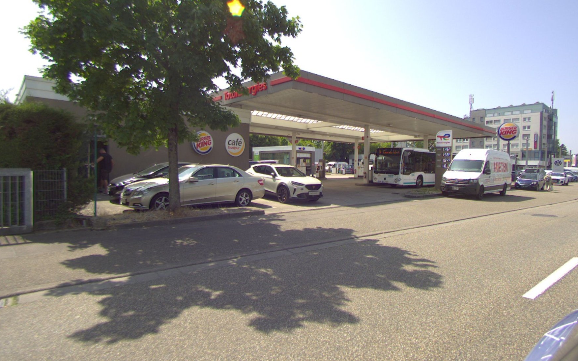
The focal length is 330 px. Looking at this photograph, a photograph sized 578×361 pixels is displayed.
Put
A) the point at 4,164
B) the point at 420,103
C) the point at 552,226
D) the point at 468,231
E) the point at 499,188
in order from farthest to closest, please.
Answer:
1. the point at 420,103
2. the point at 499,188
3. the point at 552,226
4. the point at 468,231
5. the point at 4,164

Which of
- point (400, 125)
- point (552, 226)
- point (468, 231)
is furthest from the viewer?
point (400, 125)

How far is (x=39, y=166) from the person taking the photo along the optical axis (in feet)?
23.5

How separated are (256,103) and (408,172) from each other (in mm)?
12019

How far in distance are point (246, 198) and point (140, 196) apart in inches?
145

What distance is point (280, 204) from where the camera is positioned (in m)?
12.5

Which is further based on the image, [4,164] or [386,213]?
[386,213]

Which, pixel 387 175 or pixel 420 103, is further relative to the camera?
pixel 387 175

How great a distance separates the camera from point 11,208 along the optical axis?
6.69 metres

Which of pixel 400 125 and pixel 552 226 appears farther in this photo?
pixel 400 125

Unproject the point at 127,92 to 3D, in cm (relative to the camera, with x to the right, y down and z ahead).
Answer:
(-399, -209, 806)

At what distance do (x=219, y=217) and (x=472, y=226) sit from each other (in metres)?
7.09

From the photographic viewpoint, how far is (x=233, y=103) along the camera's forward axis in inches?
778

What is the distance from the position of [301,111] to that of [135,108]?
1469 cm

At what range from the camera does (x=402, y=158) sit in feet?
76.8

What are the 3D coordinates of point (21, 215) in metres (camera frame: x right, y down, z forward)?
(-5.48, 0.68, 6.79)

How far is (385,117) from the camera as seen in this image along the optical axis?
951 inches

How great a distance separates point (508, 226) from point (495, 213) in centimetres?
339

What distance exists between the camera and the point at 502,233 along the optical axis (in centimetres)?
816

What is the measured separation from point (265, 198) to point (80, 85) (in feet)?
26.8

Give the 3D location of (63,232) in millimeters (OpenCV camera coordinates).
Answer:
(-4496, 989, 6599)

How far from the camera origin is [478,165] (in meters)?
17.8

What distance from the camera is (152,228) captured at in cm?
740
